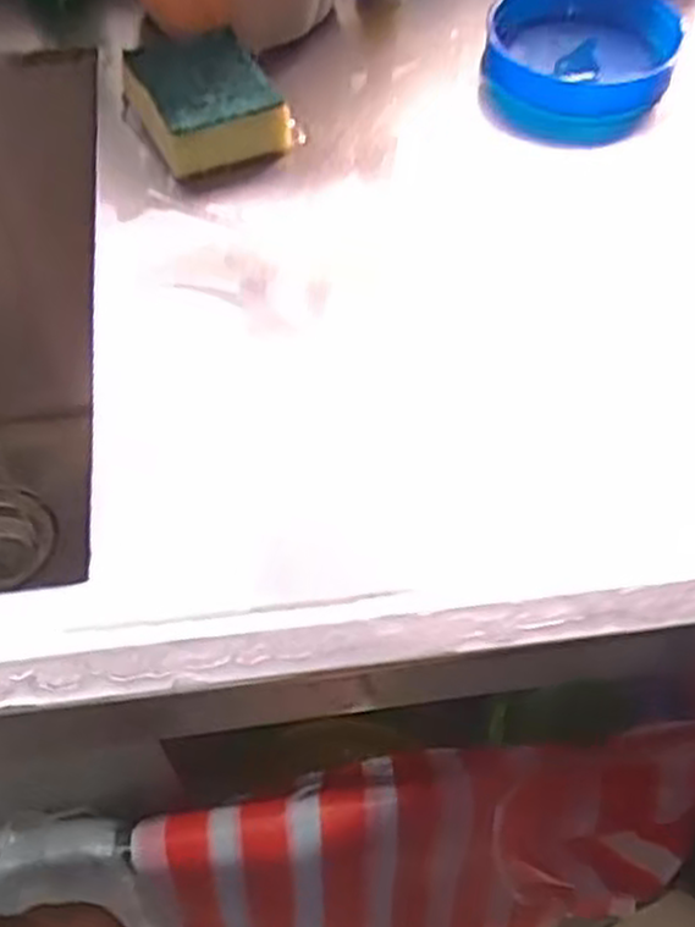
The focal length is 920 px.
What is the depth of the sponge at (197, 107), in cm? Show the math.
Edge pixels: (126, 108), (289, 108)
Actual size ≈ 9.9 cm
Size in the image = 289 - 126 = 163 px
Distance = focal length · actual size / size in the image = 920 · 9.9 / 163 = 55.9 cm
